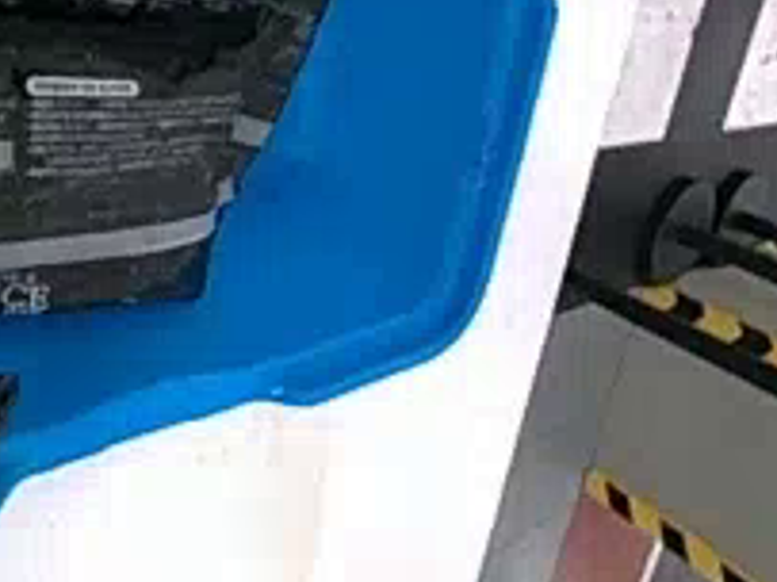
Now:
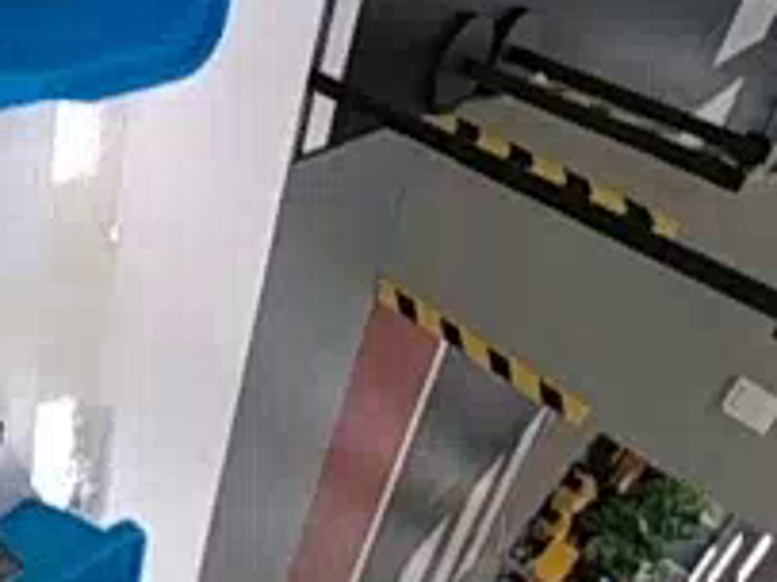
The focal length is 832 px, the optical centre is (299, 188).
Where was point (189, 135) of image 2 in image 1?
[414, 383]
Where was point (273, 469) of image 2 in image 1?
out of view
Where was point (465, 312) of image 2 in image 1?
[690, 516]
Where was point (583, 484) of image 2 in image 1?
out of view
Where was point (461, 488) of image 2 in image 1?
out of view
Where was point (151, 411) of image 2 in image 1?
out of view
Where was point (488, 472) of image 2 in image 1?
out of view
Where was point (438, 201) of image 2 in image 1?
[655, 383]
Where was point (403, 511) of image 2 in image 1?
out of view
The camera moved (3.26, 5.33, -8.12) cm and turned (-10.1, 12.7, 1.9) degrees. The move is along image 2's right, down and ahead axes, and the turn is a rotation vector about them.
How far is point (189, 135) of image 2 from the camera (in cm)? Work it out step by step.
In image 1: (414, 383)
Lens distortion: small
Without the rotation = (414, 383) rotated by (10.1, -12.7, -1.9) degrees = (232, 231)
Parallax in y = 231 - 135 = 96 px
Pixels from centre = 231 - 188 = 43 px
Depth = (focal length × move down - pixels from centre × move ahead) / parallax = (832 × 5.33 - 43 × (-8.12)) / 96 = (4434.56 - (-349.16)) / 96 = 4783.72 / 96 = 49.8 cm
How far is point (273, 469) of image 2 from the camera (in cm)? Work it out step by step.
In image 1: out of view, so can't triangulate
Estimated depth ≈ 297.4 cm
